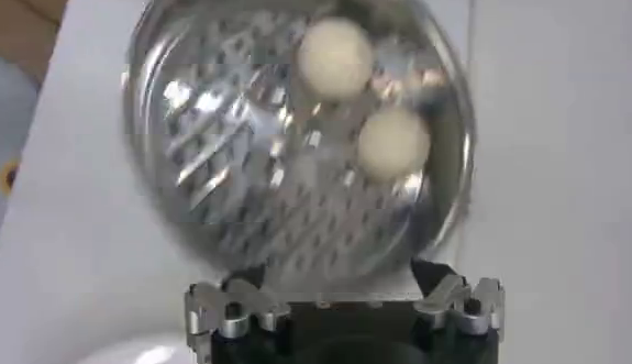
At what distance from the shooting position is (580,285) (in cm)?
62.2

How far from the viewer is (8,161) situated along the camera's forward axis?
0.832 m

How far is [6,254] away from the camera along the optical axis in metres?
0.382

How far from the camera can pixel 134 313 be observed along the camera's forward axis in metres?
0.411

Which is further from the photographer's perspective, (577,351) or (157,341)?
(577,351)

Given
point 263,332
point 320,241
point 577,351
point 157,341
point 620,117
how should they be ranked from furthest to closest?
point 620,117
point 577,351
point 157,341
point 320,241
point 263,332

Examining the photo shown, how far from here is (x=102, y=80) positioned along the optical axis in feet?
1.452

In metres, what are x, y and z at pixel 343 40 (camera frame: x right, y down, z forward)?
(0.025, -0.128, 0.330)

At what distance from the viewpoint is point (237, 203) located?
321mm

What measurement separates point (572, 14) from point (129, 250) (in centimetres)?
87.0

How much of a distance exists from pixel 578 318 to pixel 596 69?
0.474 meters

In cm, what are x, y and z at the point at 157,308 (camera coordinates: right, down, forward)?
(-18.2, 14.5, 41.9)

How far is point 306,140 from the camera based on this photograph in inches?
13.87

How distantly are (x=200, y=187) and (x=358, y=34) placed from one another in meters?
0.200

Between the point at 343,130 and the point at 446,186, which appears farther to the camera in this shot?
the point at 343,130

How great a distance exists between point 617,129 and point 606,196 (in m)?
0.143

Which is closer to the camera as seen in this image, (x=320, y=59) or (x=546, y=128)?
(x=320, y=59)

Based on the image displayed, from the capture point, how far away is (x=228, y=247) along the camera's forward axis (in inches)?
12.33

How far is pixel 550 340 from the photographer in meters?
0.587

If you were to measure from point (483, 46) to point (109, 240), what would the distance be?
63.0 centimetres

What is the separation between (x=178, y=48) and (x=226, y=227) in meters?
0.162

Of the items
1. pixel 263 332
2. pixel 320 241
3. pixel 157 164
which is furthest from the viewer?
pixel 320 241

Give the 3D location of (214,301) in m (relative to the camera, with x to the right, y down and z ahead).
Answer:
(-0.038, 0.045, 0.136)
